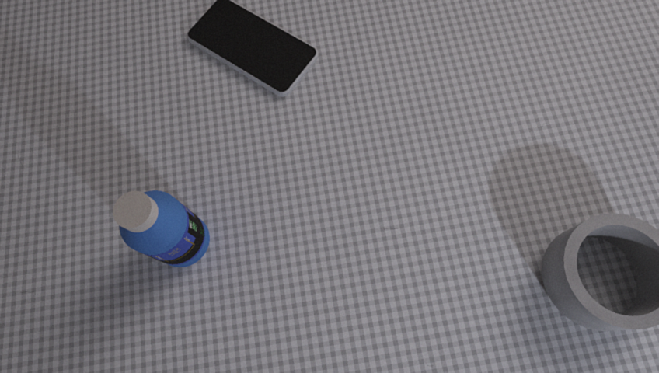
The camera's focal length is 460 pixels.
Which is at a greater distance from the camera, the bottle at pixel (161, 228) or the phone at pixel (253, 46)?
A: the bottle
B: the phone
B

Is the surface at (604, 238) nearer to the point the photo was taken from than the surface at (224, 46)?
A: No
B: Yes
B

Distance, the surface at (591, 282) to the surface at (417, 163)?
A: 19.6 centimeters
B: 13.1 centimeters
A

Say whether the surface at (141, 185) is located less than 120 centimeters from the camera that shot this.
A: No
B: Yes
B

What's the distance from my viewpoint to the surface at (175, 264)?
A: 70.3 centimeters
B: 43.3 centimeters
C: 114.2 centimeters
B

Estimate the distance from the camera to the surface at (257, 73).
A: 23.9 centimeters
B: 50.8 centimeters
B

